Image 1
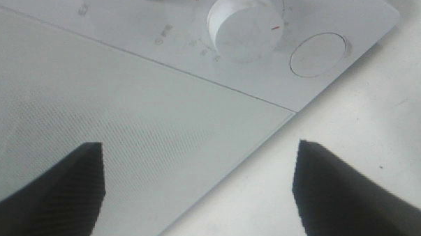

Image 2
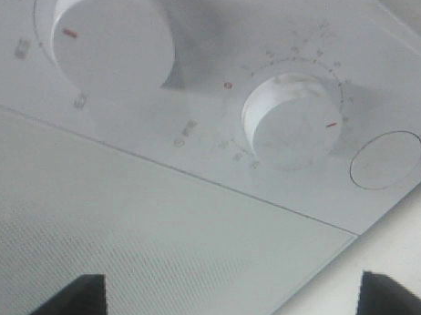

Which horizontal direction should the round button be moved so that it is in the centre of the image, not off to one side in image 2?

left

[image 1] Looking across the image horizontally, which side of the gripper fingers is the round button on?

right

